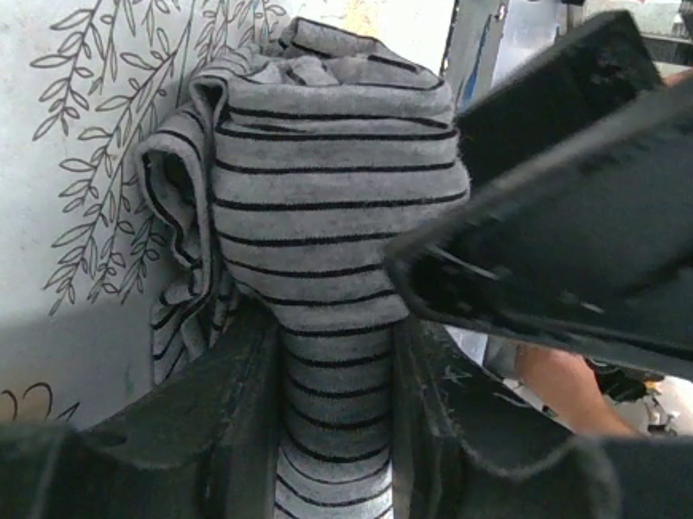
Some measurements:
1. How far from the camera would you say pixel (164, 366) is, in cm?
13.9 centimetres
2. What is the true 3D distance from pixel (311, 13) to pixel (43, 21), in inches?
3.4 inches
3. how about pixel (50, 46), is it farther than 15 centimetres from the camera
No
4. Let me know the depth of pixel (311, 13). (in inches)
6.5 inches
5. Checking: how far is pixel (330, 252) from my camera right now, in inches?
4.5 inches
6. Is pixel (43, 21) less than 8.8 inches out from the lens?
Yes
